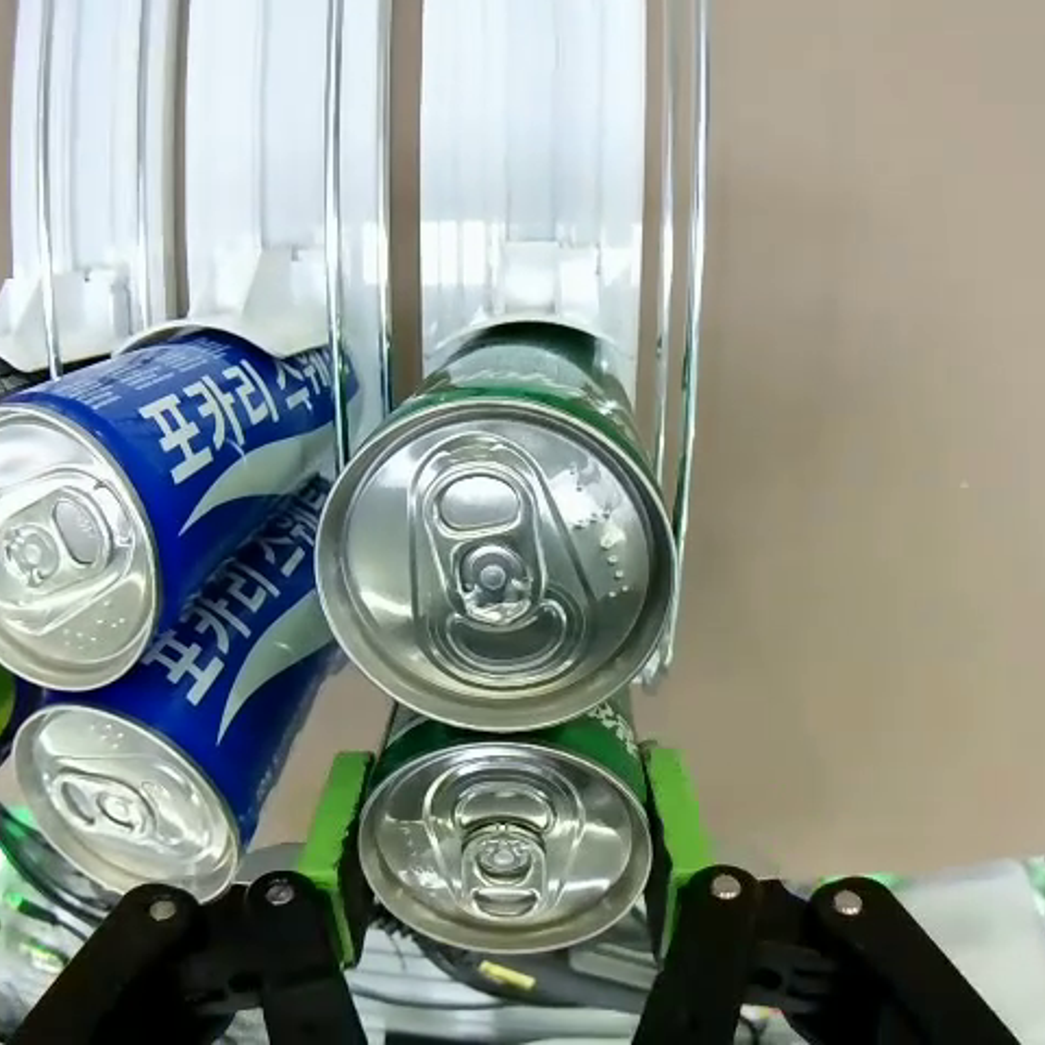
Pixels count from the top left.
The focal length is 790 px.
What depth would a depth sensor at the camera report for the green can at 503,843, in cm?
About 11.4cm.
Please work out how wide the green can at 503,843 is. Report lengths in cm.
About 4.4cm.
